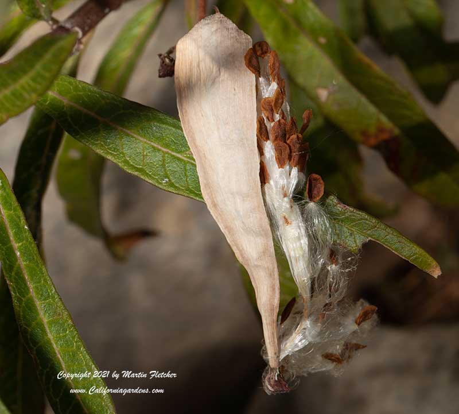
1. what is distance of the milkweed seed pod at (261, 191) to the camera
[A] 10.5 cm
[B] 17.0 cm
[B] 17.0 cm
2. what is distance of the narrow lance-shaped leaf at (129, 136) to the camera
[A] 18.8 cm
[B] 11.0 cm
[A] 18.8 cm
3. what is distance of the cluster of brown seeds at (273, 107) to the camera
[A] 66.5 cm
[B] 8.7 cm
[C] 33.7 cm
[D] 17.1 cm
[D] 17.1 cm
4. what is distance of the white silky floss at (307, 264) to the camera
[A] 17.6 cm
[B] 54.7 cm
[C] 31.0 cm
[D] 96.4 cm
[A] 17.6 cm
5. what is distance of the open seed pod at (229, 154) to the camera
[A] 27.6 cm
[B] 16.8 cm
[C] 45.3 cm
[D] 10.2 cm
[B] 16.8 cm
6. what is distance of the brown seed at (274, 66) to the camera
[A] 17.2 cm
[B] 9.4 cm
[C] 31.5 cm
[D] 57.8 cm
[A] 17.2 cm
